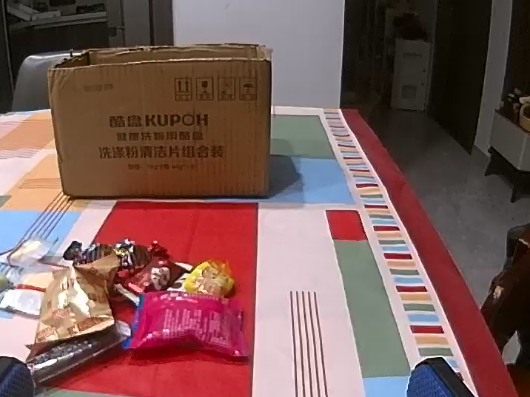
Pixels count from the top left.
Would it be wrong to call the pink packet at (191, 320) the smaller one compared with the cardboard box at (170, 123)?
no
The pink packet at (191, 320) is bigger than the cardboard box at (170, 123) in real life: false or true?
false
